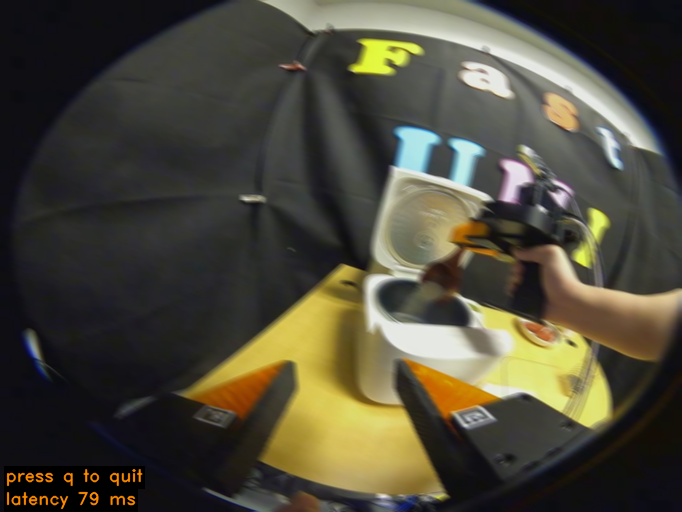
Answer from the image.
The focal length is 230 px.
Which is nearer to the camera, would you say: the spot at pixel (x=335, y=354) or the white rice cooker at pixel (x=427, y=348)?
the white rice cooker at pixel (x=427, y=348)
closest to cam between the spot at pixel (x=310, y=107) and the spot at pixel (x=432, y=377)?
the spot at pixel (x=432, y=377)
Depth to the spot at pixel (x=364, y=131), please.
around 76.5 cm
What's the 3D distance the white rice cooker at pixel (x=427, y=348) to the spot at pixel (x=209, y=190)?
around 76.0 cm
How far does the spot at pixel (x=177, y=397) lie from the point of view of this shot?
around 6.6 cm
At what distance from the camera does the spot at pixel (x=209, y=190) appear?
around 62.7 cm
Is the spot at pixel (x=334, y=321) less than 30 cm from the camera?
no
